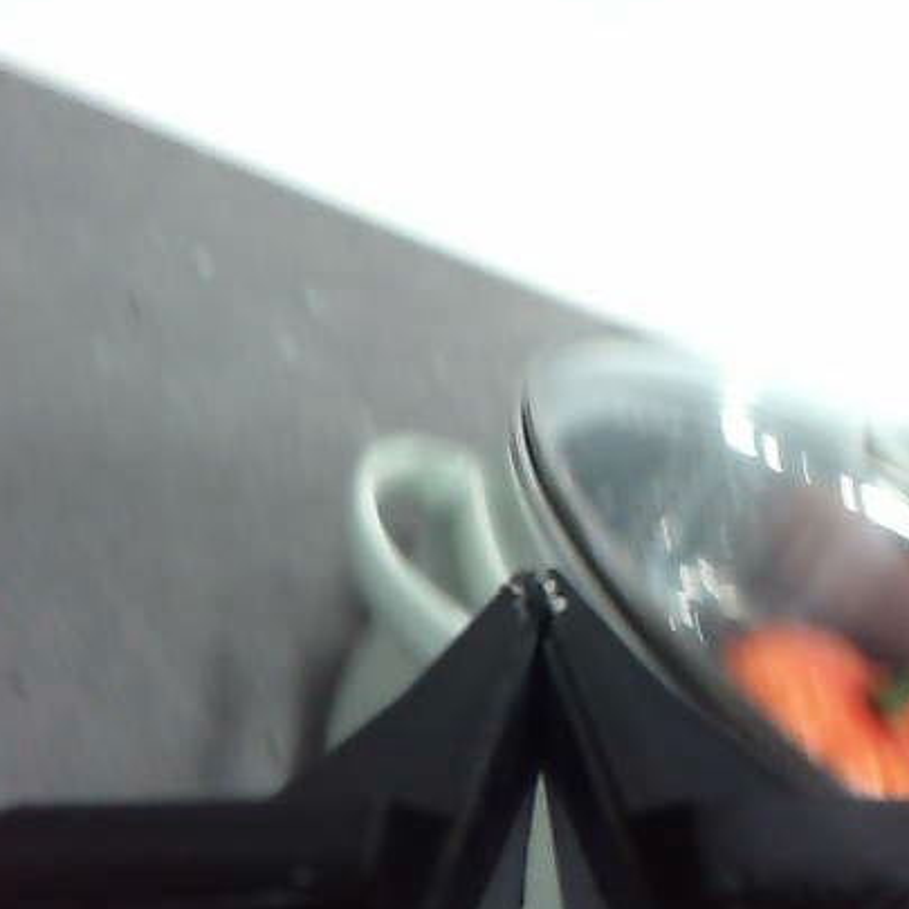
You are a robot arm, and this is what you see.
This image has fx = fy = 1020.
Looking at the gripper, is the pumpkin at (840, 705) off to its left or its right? right
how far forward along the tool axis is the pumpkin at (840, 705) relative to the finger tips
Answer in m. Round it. 0.12
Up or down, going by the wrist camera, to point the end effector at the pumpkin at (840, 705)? down
